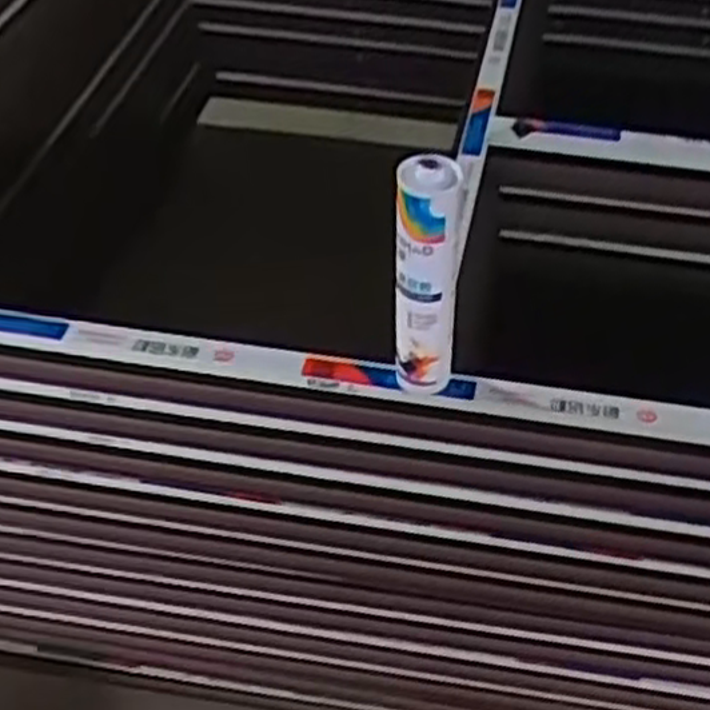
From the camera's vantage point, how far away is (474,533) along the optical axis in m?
1.028

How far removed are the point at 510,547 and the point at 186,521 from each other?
36.4 centimetres

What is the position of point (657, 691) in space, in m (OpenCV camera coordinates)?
(0.377, 0.421, 1.190)

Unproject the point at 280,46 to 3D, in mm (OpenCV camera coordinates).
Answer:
(-185, -782, 2577)

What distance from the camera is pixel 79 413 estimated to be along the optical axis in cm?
101.9

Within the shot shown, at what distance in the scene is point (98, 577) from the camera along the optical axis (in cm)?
125.3

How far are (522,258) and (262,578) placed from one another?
554 millimetres

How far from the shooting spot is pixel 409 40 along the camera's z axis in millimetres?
2408

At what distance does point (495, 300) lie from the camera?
1390 mm

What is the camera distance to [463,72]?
270.4 cm

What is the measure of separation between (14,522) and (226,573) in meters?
0.256

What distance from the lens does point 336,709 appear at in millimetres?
1400

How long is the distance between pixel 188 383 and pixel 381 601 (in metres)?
0.397

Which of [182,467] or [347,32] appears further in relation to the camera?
[347,32]

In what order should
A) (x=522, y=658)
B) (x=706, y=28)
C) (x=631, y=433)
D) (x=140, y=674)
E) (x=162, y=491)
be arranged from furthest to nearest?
(x=706, y=28), (x=140, y=674), (x=522, y=658), (x=162, y=491), (x=631, y=433)

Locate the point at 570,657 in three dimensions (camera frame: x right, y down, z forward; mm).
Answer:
(264, 370, 1177)

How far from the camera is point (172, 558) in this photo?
1.190 meters

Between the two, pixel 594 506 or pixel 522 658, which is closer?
pixel 594 506

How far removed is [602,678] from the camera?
119.2 cm

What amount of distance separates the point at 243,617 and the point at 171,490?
263mm

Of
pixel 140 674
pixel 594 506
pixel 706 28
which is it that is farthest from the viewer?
pixel 706 28

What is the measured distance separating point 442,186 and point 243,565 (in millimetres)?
603

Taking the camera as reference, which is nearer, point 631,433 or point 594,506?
point 631,433
